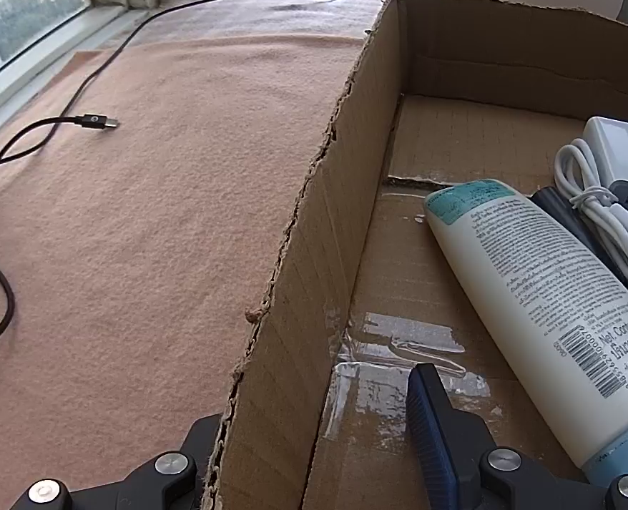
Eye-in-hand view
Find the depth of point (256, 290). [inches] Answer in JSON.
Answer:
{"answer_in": 6.5}
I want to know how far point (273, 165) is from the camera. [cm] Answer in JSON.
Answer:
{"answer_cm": 21.0}
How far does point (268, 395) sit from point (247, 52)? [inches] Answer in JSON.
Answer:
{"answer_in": 11.3}
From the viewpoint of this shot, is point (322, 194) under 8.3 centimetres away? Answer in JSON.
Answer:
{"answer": false}
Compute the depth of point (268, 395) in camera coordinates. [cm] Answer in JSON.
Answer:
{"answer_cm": 8.3}
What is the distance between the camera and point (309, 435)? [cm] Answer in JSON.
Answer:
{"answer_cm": 11.3}
